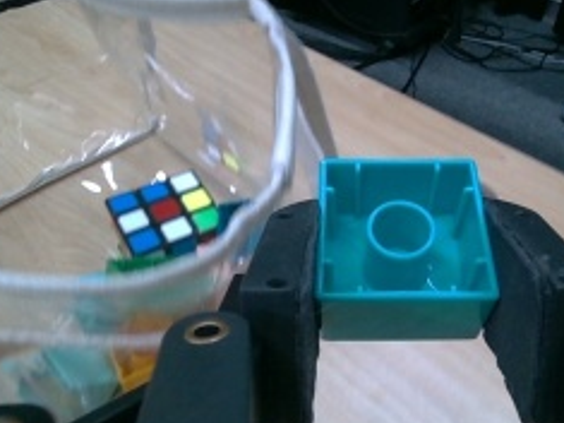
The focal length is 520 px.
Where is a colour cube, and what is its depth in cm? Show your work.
Position in the image: (164, 215)
Edges: (121, 234), (214, 204)
Span in the image = √((214 − 121)² + (234 − 204)²) = 98 px
True span ≈ 5.5 cm
Depth = focal length × true span / span in the image = 520 × 5.5 / 98 = 29.2 cm
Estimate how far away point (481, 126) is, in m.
1.62
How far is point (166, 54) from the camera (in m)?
0.55
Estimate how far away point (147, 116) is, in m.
0.47
